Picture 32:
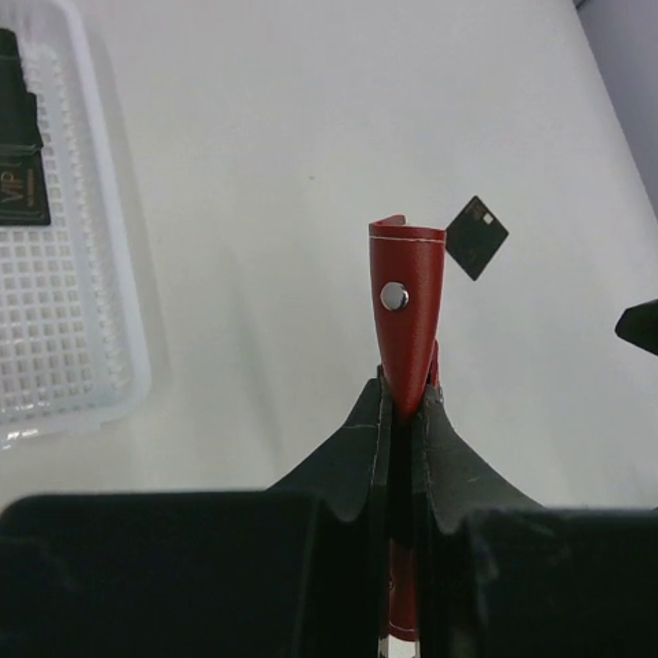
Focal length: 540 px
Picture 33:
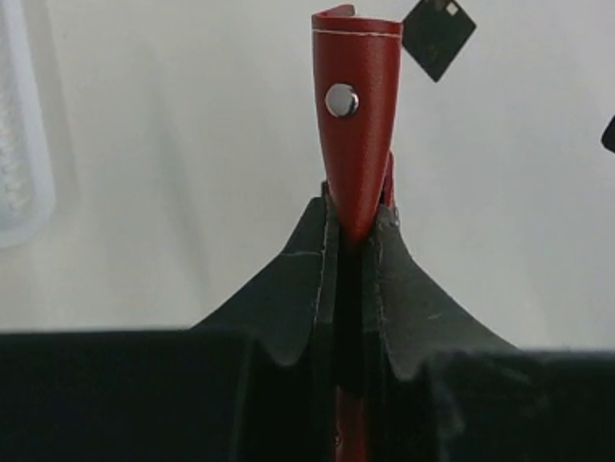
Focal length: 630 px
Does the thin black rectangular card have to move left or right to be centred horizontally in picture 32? left
